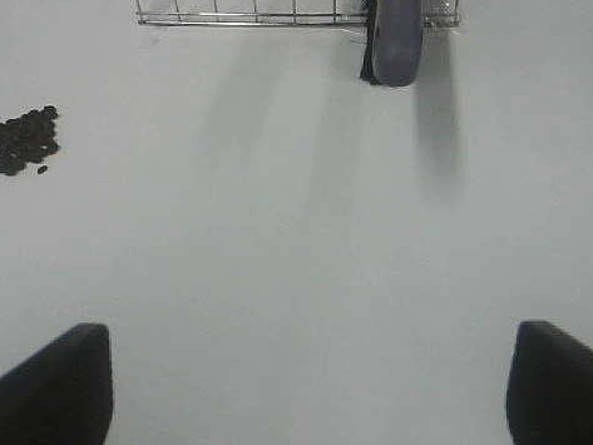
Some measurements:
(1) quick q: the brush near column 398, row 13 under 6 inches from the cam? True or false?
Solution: false
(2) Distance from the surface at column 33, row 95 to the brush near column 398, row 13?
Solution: 13.3 inches
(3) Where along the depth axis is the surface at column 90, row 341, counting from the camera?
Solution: 4.3 inches
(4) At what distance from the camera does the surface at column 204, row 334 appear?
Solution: 15.5 inches
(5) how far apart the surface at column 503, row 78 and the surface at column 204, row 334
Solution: 12.9 inches
